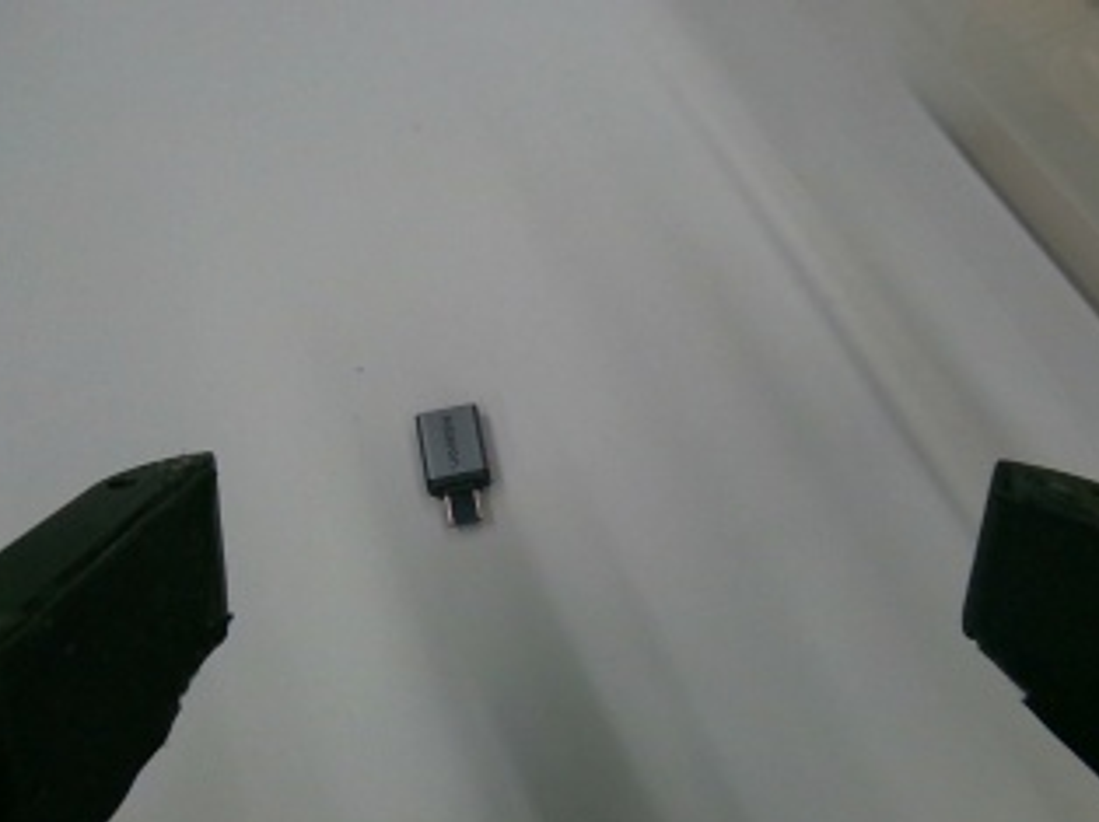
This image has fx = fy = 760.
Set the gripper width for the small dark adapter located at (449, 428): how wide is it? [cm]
1.5cm

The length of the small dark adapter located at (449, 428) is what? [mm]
25mm

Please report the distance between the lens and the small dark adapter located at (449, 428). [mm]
173mm

